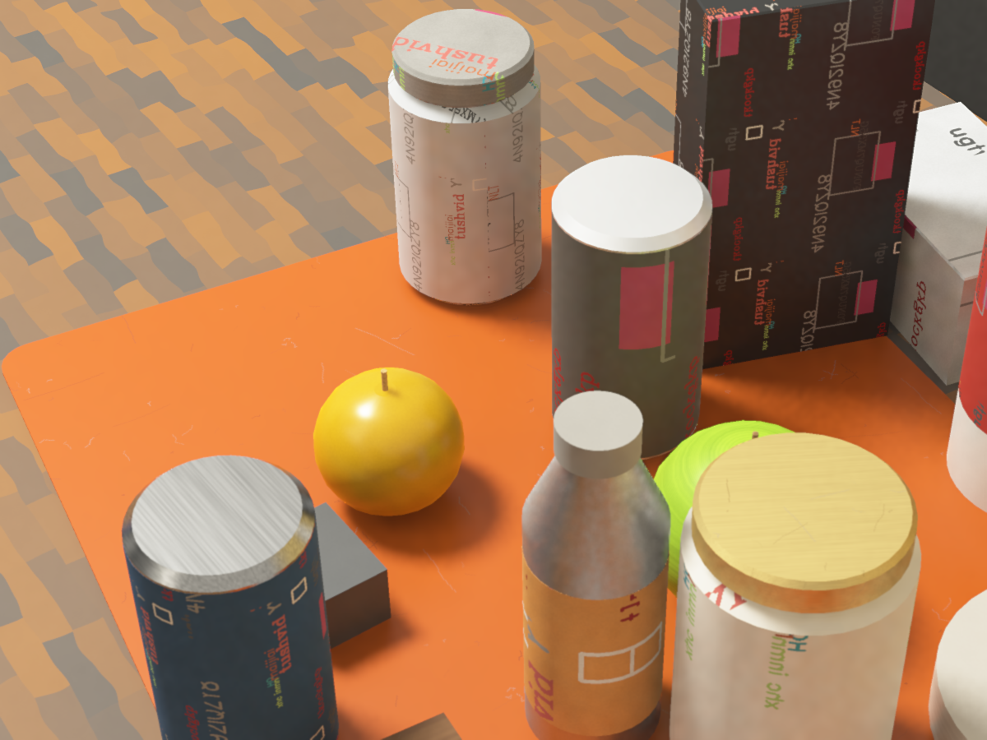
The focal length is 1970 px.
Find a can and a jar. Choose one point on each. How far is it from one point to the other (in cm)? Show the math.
Can: pixel (232, 603), depth ≈ 65.4 cm
Jar: pixel (794, 594), depth ≈ 63.5 cm
Offset in the image plane ≈ 18.3 cm
Depth offset = 65.4 − 63.5 = 1.9 cm
Total distance = √(offset in the image plane² + depth offset²) = √(18.3² + 1.9²) = 18.4 cm
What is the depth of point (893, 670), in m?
0.676
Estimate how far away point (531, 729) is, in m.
0.753
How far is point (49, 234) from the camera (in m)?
1.004
